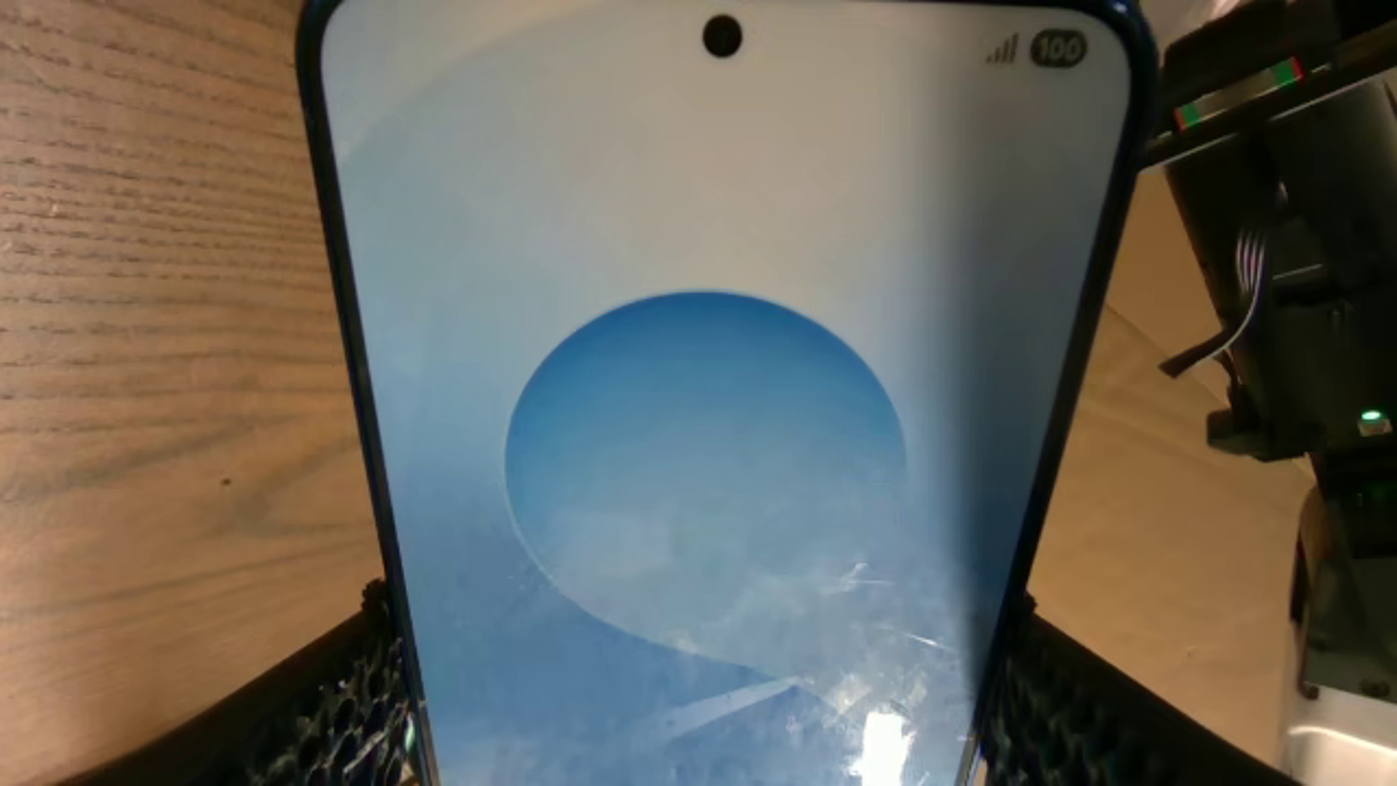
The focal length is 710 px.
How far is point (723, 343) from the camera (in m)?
0.071
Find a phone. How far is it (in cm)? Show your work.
Pixel: (725, 221)
Opposite edges: (356, 393), (1075, 393)
Apparent size = 1075 - 356 = 719 px
Actual size: about 7.3 cm
Depth = focal length * actual size / apparent size = 710 * 7.3 / 719 = 7.2 cm
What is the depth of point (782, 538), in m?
0.079
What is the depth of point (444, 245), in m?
0.068
